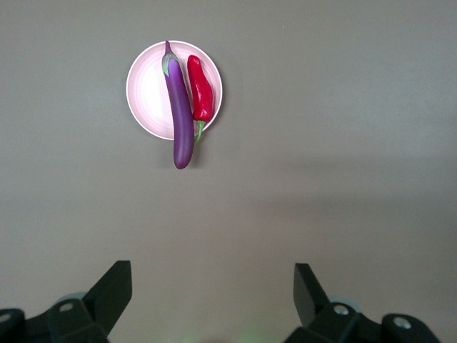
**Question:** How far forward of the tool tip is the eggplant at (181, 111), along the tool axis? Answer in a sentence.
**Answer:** Counting only the direction the gripper points, the eggplant at (181, 111) is ahead of the jaw tips by 0.391 meters.

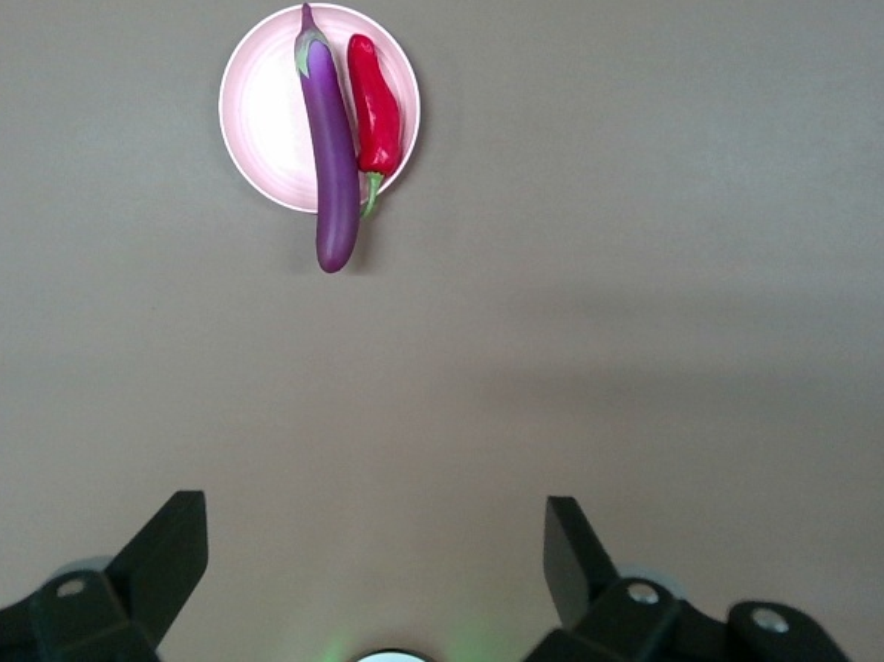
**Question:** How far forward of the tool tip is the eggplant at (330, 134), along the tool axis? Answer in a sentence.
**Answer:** Counting only the direction the gripper points, the eggplant at (330, 134) is ahead of the jaw tips by 0.389 meters.

